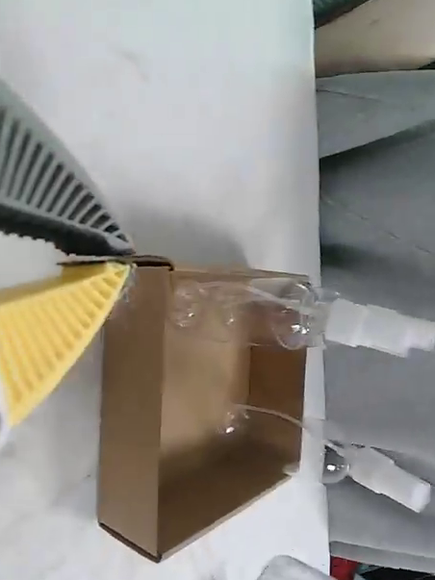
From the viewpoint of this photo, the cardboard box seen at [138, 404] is 25.9 centimetres away.
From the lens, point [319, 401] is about 54.3 centimetres away.
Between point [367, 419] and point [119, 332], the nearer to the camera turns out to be point [119, 332].
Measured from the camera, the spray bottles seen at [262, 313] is 28.9 centimetres away.
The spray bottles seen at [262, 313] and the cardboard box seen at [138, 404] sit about 9.8 centimetres from each other.
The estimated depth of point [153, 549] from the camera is 24.9 centimetres.
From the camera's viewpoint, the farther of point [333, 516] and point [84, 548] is point [333, 516].
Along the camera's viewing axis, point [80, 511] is 27.2 centimetres out.
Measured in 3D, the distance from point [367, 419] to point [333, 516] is 15.0 centimetres.
